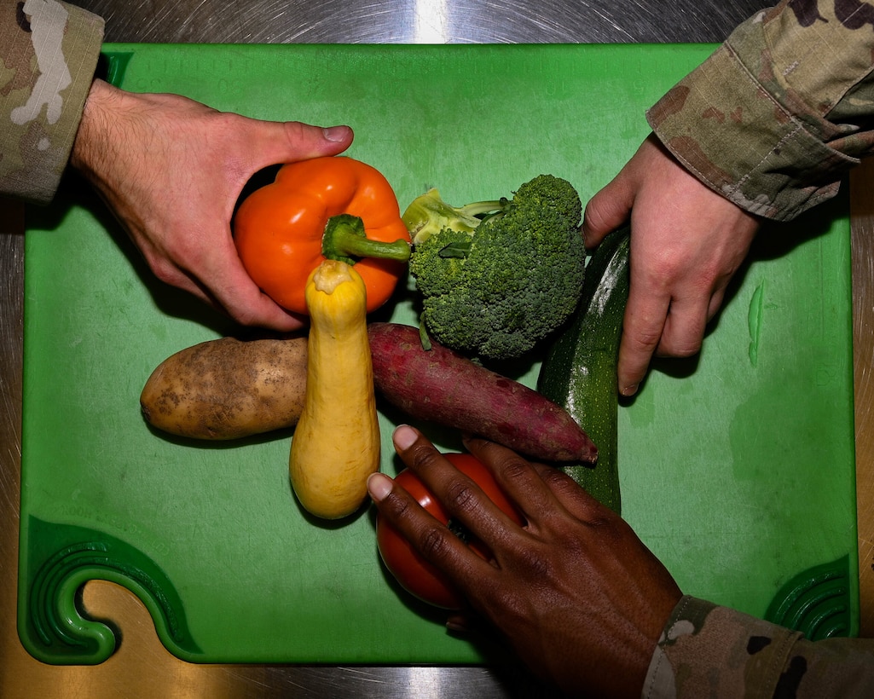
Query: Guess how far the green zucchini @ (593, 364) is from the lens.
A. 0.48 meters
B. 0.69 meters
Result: B. 0.69 meters
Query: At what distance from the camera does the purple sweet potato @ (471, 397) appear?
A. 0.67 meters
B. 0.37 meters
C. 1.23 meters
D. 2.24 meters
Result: A. 0.67 meters
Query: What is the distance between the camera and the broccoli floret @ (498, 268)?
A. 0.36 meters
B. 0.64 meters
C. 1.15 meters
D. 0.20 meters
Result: B. 0.64 meters
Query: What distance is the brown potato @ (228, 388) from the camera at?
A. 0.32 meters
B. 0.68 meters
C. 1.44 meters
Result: B. 0.68 meters
